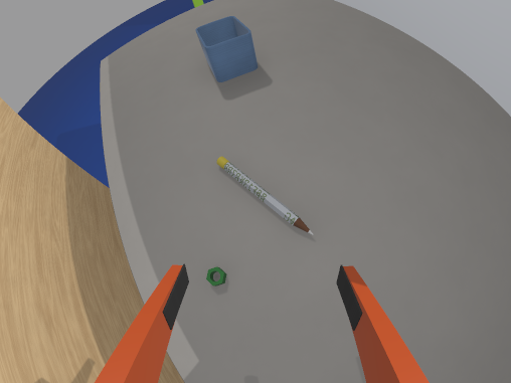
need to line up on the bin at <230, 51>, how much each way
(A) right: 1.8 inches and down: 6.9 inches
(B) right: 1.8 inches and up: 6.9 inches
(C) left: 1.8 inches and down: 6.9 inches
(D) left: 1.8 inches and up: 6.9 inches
D
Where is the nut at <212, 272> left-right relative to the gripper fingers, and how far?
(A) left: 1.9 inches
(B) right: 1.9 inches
A
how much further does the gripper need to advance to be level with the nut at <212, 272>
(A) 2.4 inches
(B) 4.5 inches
A
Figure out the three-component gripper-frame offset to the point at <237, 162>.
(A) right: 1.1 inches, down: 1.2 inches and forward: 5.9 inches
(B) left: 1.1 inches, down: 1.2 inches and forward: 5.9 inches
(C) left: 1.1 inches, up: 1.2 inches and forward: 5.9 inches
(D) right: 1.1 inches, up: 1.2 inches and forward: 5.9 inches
C
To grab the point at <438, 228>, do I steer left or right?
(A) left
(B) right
B
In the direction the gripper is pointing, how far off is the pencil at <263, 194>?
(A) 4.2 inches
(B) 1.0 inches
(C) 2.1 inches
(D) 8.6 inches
A
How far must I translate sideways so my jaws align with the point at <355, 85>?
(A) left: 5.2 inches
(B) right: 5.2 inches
B
